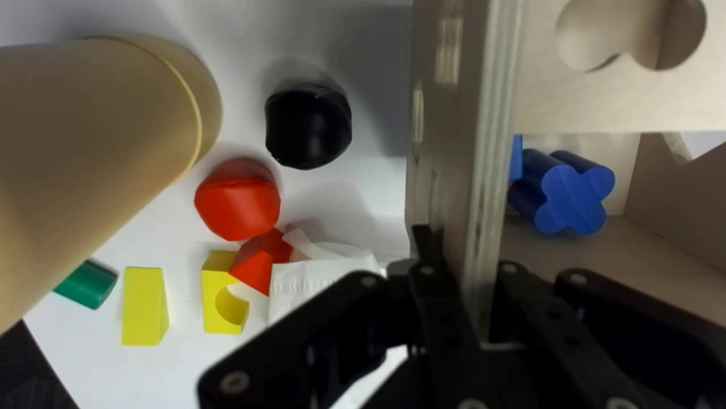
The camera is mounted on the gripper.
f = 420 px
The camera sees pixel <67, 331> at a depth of 14 inches.
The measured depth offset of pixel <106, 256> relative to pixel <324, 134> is 3 inches.
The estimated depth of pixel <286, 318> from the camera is 4 inches.
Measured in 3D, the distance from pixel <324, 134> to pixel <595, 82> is 7 inches.
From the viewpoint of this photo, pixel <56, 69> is 6 inches away.
